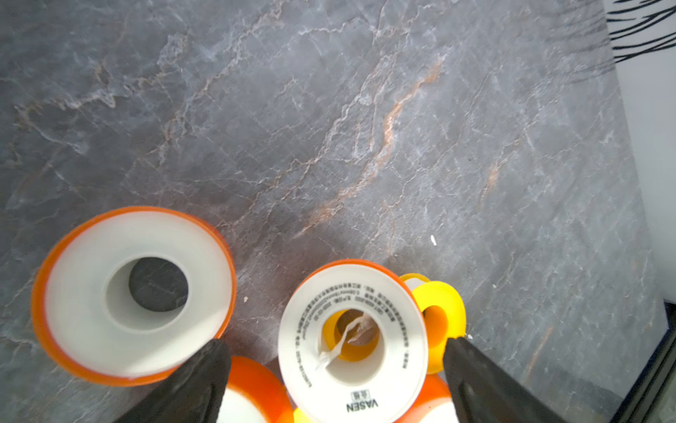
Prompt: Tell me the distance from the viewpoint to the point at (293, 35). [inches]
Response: 5.9 in.

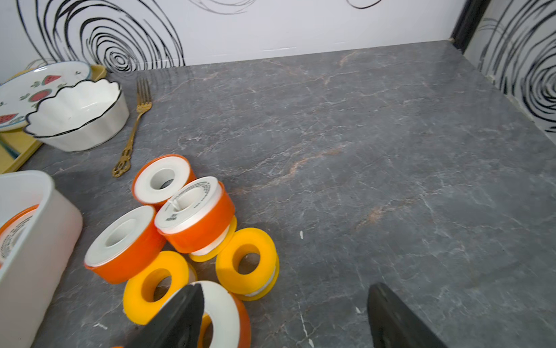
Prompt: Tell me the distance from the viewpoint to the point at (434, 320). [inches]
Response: 7.7 in.

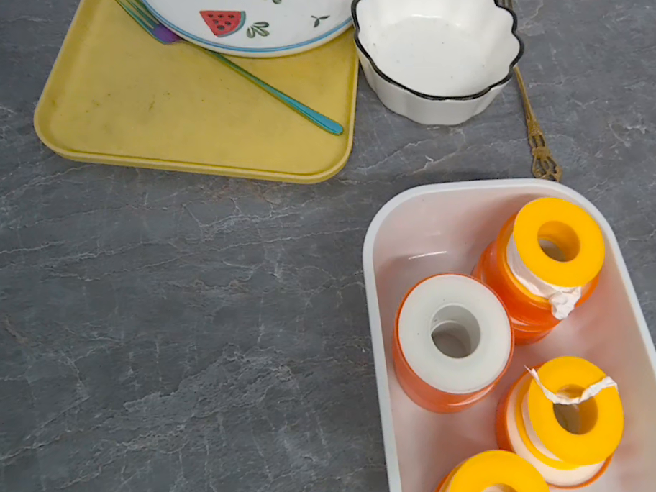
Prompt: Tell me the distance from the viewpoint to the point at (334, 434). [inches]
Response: 11.9 in.

